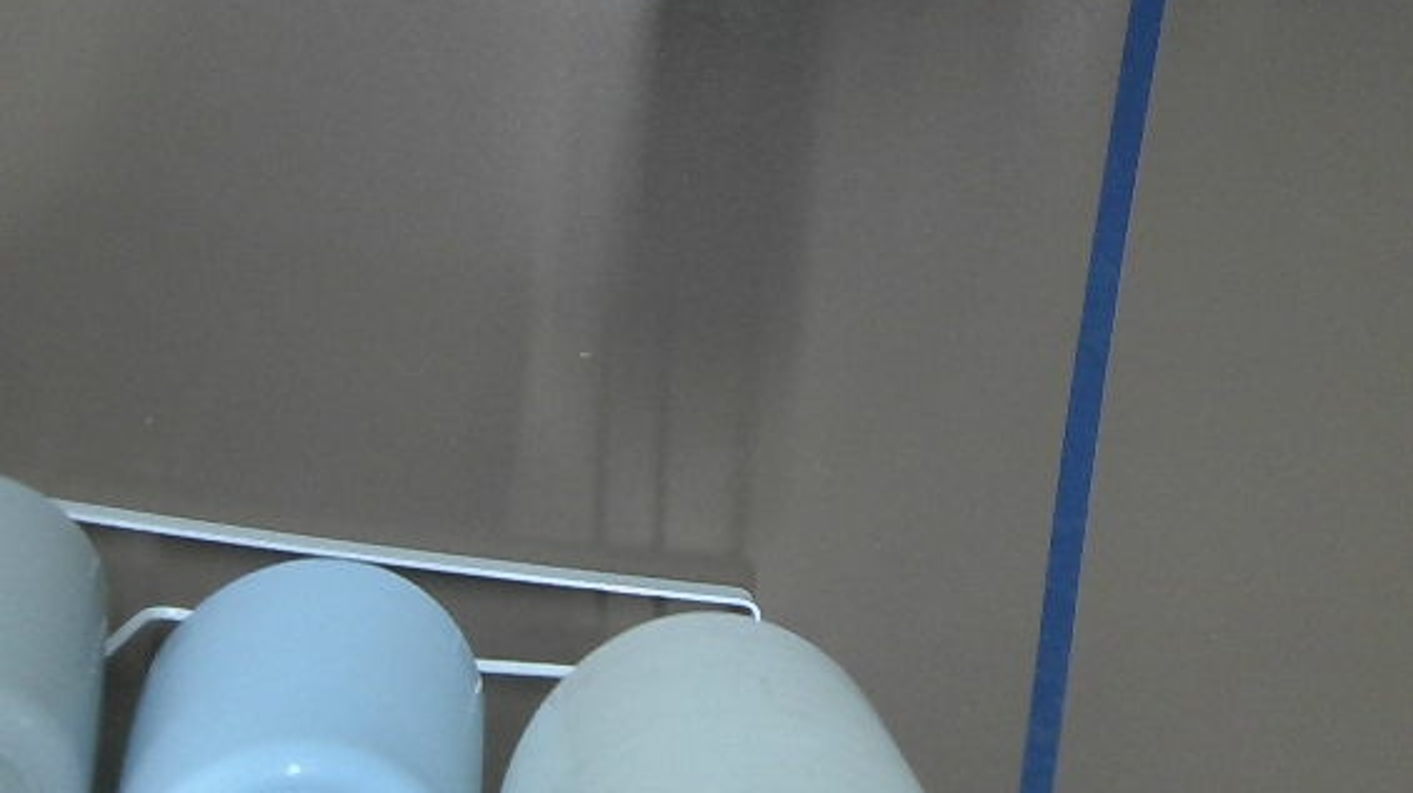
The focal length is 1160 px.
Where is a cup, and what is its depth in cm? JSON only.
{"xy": [271, 764], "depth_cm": 18.9}
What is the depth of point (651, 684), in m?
0.167
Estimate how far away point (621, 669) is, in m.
0.173
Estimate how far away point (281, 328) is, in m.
0.341
